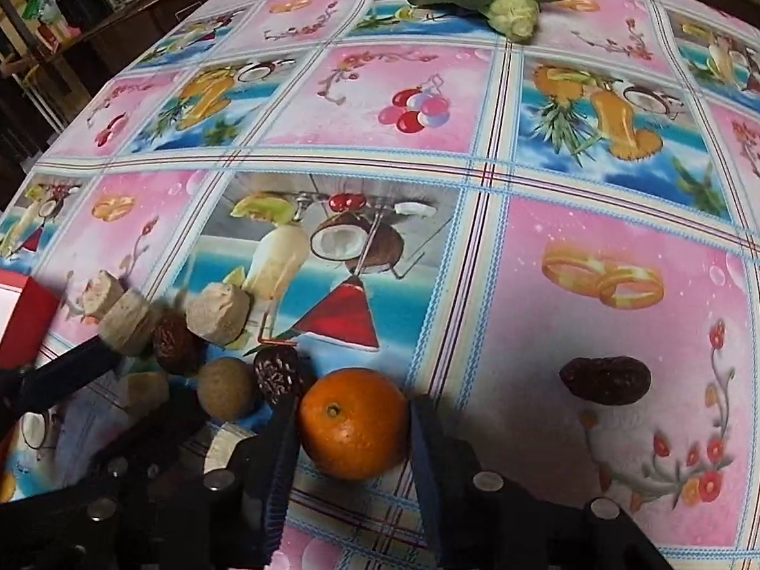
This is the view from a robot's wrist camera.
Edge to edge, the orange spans 2.9cm.
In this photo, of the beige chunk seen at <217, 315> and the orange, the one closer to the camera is the orange.
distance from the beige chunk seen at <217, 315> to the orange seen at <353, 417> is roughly 7.5cm
